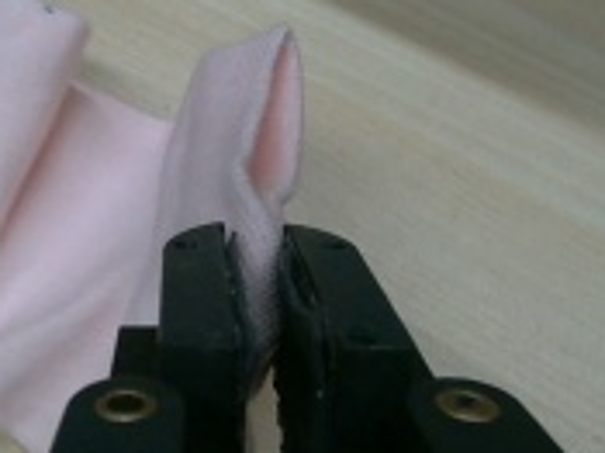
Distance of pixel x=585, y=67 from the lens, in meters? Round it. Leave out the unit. 0.19
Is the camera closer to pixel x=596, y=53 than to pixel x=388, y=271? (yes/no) No
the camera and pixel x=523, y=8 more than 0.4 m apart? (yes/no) No
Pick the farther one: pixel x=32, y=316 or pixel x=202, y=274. pixel x=32, y=316
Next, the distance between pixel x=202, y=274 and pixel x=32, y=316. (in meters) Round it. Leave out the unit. 0.08
